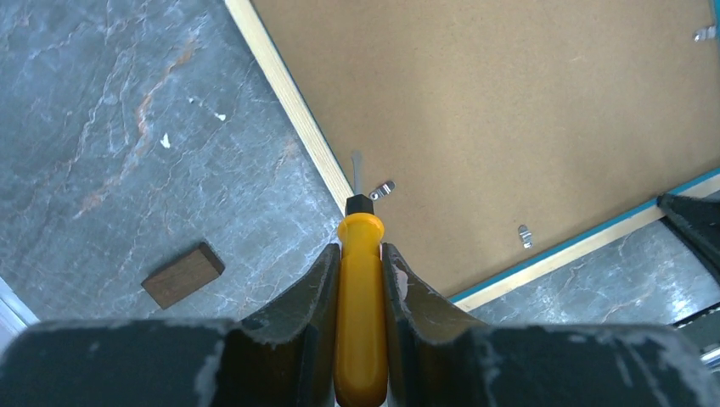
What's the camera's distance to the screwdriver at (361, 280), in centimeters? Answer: The screwdriver at (361, 280) sits 12.0 centimeters from the camera.
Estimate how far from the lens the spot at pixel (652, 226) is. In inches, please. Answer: The camera sees the spot at pixel (652, 226) at a depth of 13.1 inches.
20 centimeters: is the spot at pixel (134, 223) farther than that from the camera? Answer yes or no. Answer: Yes.
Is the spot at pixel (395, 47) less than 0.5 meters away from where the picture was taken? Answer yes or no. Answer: Yes.
